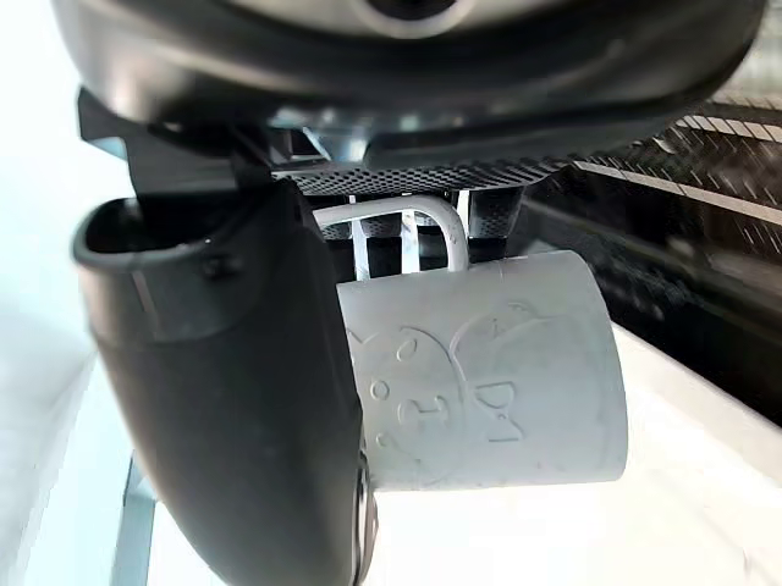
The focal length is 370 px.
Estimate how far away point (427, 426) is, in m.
0.09
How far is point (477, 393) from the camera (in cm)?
9.2
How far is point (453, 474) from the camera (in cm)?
9.3
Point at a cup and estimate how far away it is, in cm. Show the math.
Pixel: (488, 380)
Endpoints: (470, 267), (503, 486)
Apparent size = √((503 - 470)² + (486 - 267)²) = 221 px
Physical size ≈ 5.7 cm
Depth = focal length × physical size / apparent size = 370 × 5.7 / 221 = 9.5 cm
